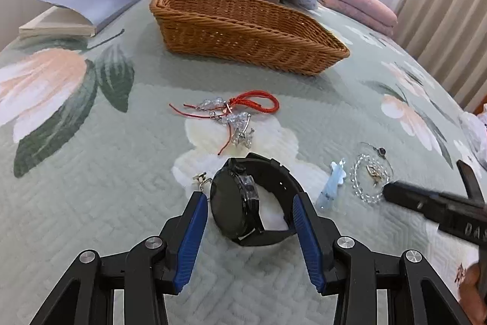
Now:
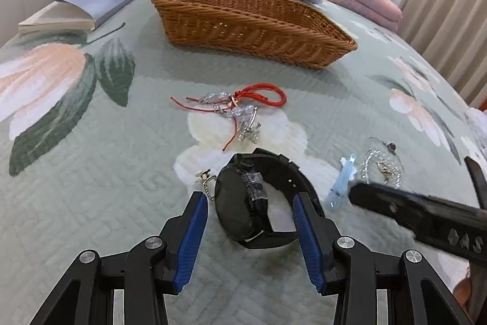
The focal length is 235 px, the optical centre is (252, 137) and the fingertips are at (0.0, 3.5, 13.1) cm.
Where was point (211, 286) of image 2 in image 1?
[207, 281]
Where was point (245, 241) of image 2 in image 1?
[238, 239]
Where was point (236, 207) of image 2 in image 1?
[231, 208]
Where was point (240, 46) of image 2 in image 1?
[235, 53]
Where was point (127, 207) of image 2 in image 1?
[128, 206]
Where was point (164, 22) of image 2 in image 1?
[163, 30]
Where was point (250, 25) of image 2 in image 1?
[245, 35]
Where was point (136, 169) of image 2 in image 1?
[137, 171]
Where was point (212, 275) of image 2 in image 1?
[208, 270]
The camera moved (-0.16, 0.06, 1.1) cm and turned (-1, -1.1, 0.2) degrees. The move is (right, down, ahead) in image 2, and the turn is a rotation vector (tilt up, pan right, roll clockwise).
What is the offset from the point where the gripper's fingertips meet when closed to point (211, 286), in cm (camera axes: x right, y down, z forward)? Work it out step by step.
Match in image 1: (207, 281)
Lens distortion: too large to triangulate
Depth by eye: about 11.1 cm
Right of the camera: about -2.3 cm
Down from the camera: about 8.4 cm
From the fingertips = (right, down, depth) - fingertips = (-2.3, 8.4, 11.1) - (0.0, 3.5, 13.1) = (-2.3, 4.9, -2.0) cm
Between the fingers? no
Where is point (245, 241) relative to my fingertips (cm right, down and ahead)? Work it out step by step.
Match in image 1: (238, 239)
Lens distortion: small
With the camera's turn undone = (238, 239) rotated by (1, 1.1, -0.2) degrees = (243, 234)
Parallax in y = 234 - 241 = -7 px, too small to triangulate
Depth by eye: about 12.3 cm
Right of the camera: about -0.4 cm
Down from the camera: about 5.9 cm
From the fingertips = (right, down, depth) - fingertips = (-0.4, 5.9, 12.3) - (0.0, 3.5, 13.1) = (-0.4, 2.4, -0.8) cm
Between the fingers? no
